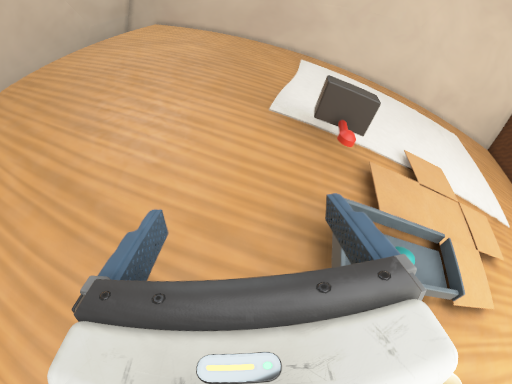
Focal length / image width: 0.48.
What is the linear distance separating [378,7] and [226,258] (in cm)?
141.1

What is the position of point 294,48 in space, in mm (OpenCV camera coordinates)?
(218, -813, 1214)

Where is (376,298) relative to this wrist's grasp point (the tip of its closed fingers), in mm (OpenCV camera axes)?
(42, 15, -103)

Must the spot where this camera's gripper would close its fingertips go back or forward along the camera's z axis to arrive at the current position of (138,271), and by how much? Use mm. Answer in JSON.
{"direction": "back", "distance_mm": 51}

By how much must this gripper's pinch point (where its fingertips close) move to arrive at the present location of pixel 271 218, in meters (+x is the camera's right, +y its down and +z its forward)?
(0.031, 0.024, 0.204)

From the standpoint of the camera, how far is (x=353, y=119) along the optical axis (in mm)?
470

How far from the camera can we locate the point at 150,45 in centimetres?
85.9

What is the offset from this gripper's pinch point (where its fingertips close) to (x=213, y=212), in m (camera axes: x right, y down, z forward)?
(-0.054, 0.014, 0.188)

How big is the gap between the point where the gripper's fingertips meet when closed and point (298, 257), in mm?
195

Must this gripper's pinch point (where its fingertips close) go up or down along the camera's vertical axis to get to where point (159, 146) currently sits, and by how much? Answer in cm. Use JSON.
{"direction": "up", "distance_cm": 9.9}

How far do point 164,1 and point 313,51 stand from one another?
96.6 cm

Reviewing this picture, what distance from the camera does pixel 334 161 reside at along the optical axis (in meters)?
0.514

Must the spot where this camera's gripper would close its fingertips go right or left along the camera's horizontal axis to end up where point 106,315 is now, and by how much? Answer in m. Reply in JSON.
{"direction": "left", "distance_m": 0.038}

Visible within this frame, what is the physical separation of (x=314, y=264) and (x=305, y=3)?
4.320ft

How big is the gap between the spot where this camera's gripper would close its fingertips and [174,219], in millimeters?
196

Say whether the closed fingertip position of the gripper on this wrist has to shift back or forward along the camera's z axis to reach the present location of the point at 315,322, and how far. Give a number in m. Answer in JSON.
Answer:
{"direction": "back", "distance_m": 0.106}

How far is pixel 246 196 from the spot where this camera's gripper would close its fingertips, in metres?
0.224

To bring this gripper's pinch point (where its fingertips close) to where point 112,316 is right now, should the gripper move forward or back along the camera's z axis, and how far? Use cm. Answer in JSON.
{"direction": "back", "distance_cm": 10.5}

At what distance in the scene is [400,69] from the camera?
44.31 inches

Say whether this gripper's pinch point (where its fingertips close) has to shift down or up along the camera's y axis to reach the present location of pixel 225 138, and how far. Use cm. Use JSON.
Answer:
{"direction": "up", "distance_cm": 12.3}
